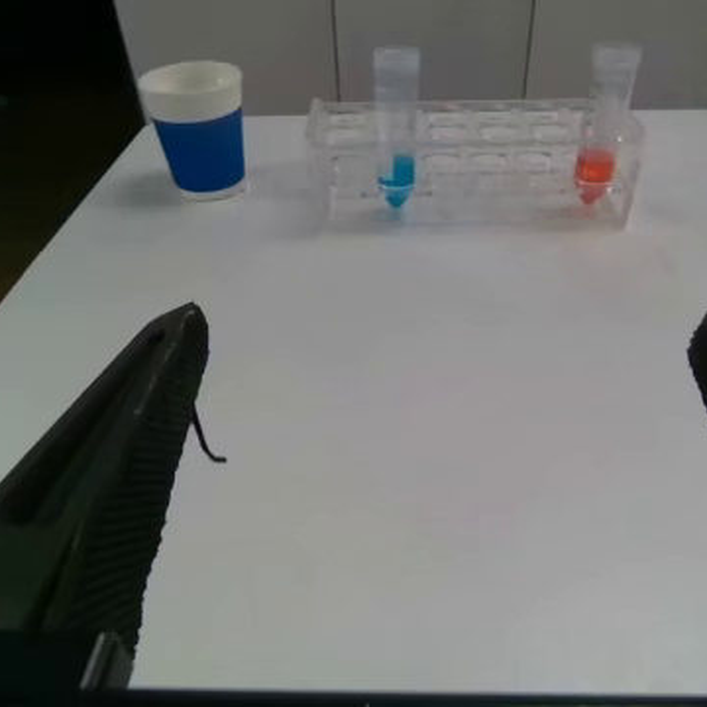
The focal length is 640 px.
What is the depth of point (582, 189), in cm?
46.7
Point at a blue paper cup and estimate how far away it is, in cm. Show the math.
Location: (193, 89)
Opposite edges: (189, 63), (195, 199)
Size in pixels = sqrt((195 - 189)^2 + (199 - 63)^2) = 136 px
True size: about 10.7 cm
Distance = focal length * true size / size in pixels = 640 * 10.7 / 136 = 50.4 cm
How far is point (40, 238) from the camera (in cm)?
203.4
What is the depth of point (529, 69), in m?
1.33
